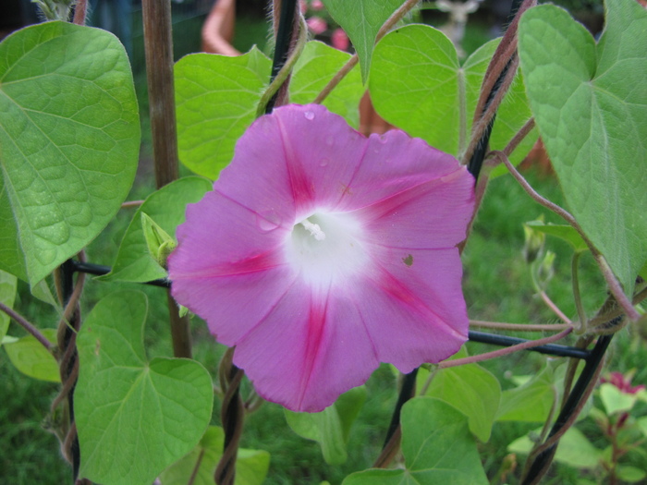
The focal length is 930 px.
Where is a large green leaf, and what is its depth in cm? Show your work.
Location: (440, 91)
Endpoints: (375, 54), (532, 143)
Size in pixels = sqrt((532 - 375)**2 + (143 - 54)**2) = 180 px
True size ~ 5.2 cm
Depth = focal length * true size / size in pixels = 930 * 5.2 / 180 = 26.9 cm
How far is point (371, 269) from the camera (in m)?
0.229
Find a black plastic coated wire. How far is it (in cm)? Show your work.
Location: (474, 334)
Endpoints: (71, 264), (589, 353)
Size in pixels = sqrt((589 - 71)**2 + (353 - 264)**2) = 526 px
True size ~ 14.5 cm
Depth = focal length * true size / size in pixels = 930 * 14.5 / 526 = 25.6 cm
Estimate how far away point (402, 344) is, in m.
0.223
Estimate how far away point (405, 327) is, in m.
0.223
